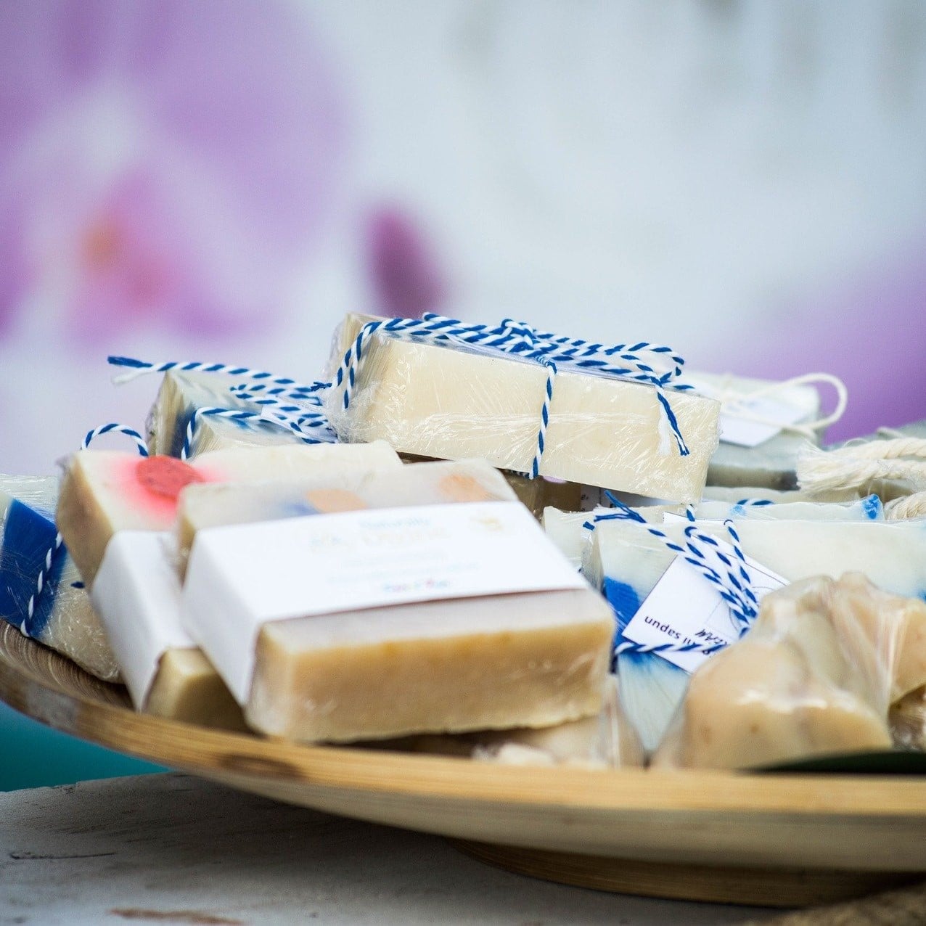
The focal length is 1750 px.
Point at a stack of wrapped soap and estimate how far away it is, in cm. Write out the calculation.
Position in the image: (332, 592)
Edges: (70, 543), (607, 644)
Size in the image = √((607 - 70)² + (644 - 543)²) = 546 px
Real size ≈ 9.9 cm
Distance = focal length × real size / size in the image = 1750 × 9.9 / 546 = 31.7 cm
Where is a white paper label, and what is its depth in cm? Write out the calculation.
Position in the image: (358, 569)
Edges: (183, 599), (547, 538)
Size in the image = √((547 - 183)² + (599 - 538)²) = 369 px
Real size ≈ 6.7 cm
Distance = focal length × real size / size in the image = 1750 × 6.7 / 369 = 31.8 cm
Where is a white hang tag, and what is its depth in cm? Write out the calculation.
Position in the image: (691, 611)
Edges: (627, 639), (775, 574)
Size in the image = √((775 - 627)² + (639 - 574)²) = 162 px
Real size ≈ 3.5 cm
Distance = focal length × real size / size in the image = 1750 × 3.5 / 162 = 37.8 cm
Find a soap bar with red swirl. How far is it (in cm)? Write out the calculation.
Position in the image: (163, 480)
Edges: (57, 513), (385, 443)
Size in the image = √((385 - 57)² + (513 - 443)²) = 335 px
Real size ≈ 6.8 cm
Distance = focal length × real size / size in the image = 1750 × 6.8 / 335 = 35.5 cm
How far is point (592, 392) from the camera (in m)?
0.423
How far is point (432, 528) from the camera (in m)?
0.327
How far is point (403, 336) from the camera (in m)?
0.428
